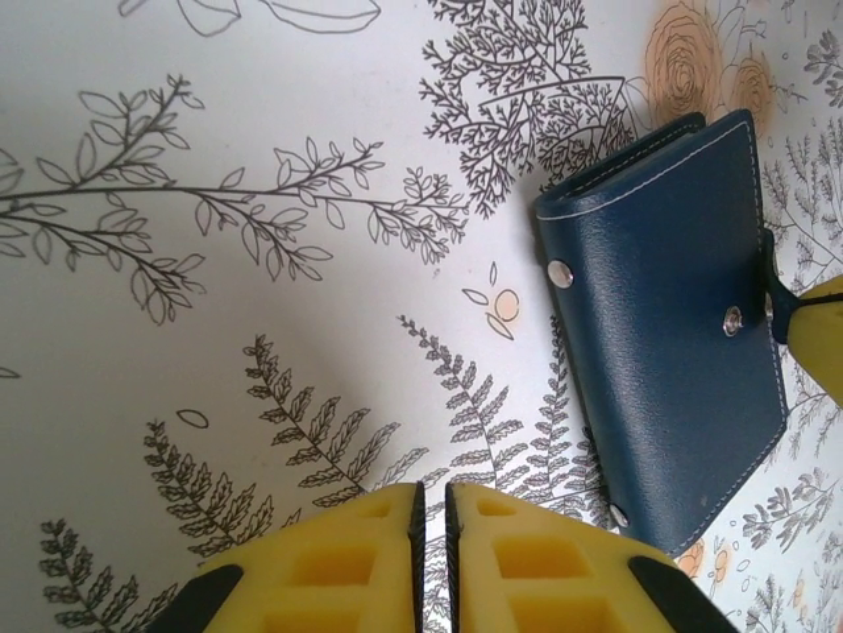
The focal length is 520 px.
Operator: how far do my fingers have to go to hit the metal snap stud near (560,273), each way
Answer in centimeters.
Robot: 2.8 right, then 3.1 up, then 3.7 forward
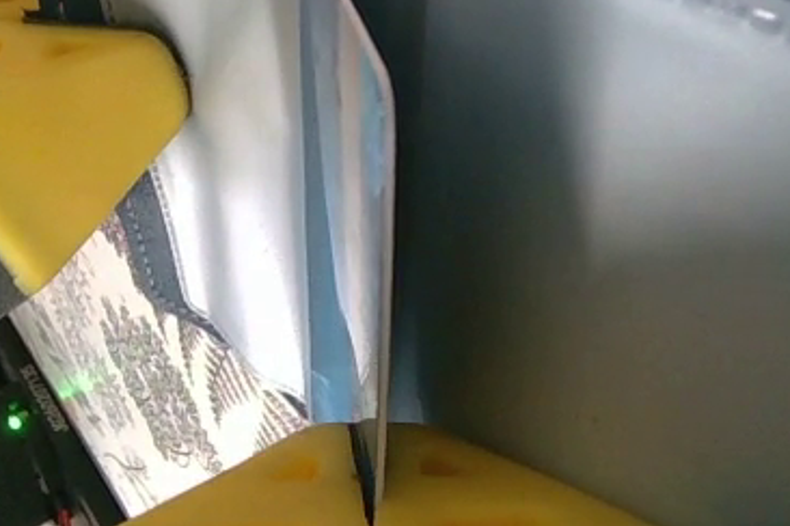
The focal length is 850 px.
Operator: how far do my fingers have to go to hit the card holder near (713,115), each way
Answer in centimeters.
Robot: 2.4 right, then 4.8 up, then 1.4 back
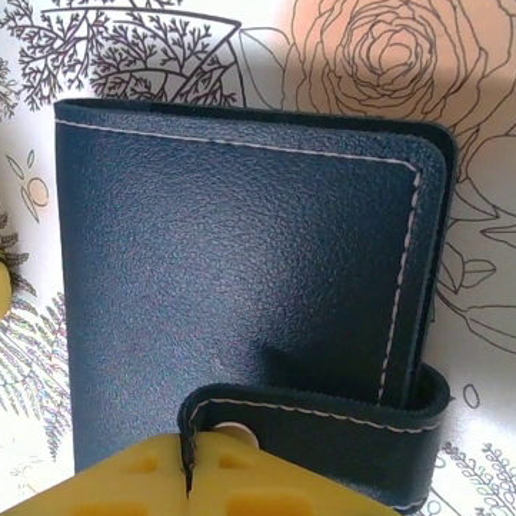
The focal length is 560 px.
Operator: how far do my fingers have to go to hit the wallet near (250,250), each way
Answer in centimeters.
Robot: 1.1 right, then 3.2 up, then 1.5 forward
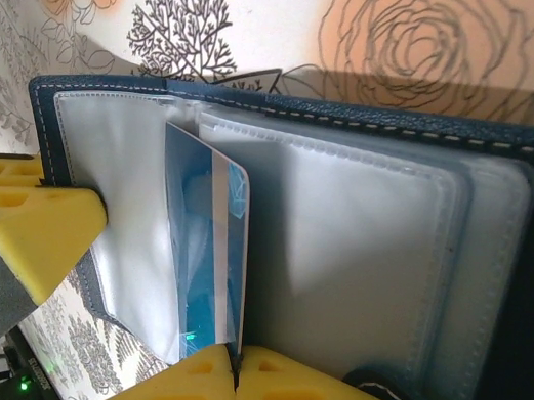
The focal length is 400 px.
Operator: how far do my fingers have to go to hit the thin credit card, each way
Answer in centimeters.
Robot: 0.6 left, then 3.7 up, then 2.2 forward
